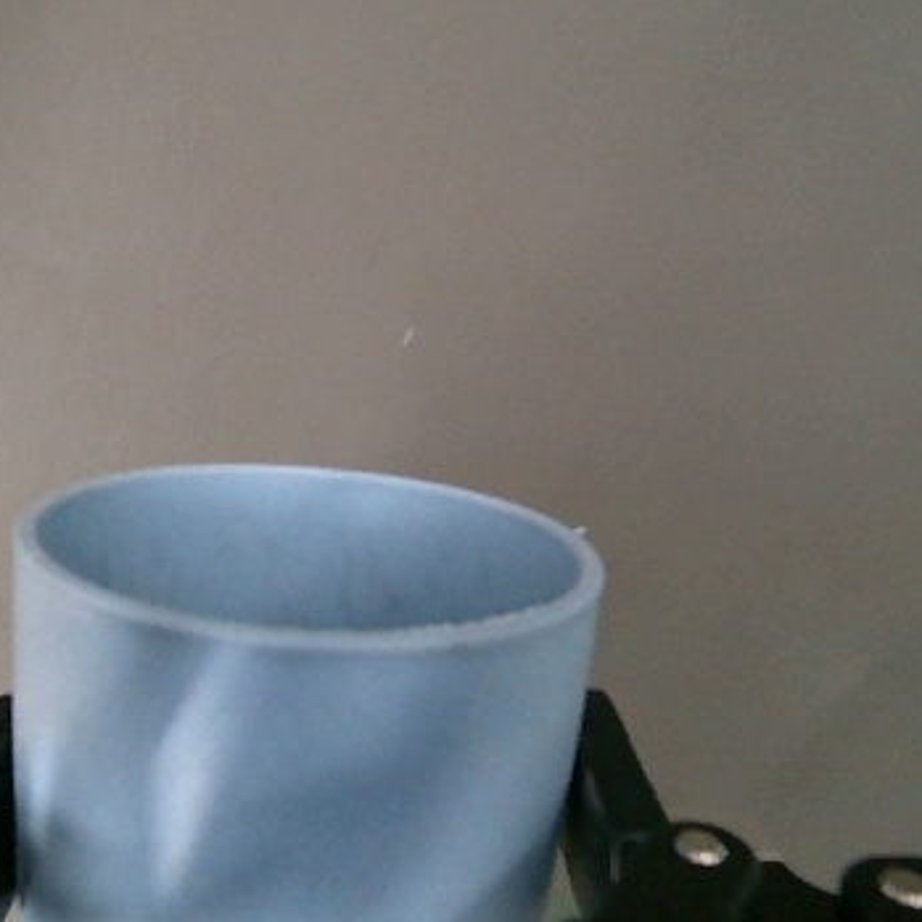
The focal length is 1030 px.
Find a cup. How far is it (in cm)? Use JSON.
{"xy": [297, 680], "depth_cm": 11.5}
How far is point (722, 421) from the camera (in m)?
0.546
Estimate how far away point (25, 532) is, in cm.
13.9
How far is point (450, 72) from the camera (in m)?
0.476
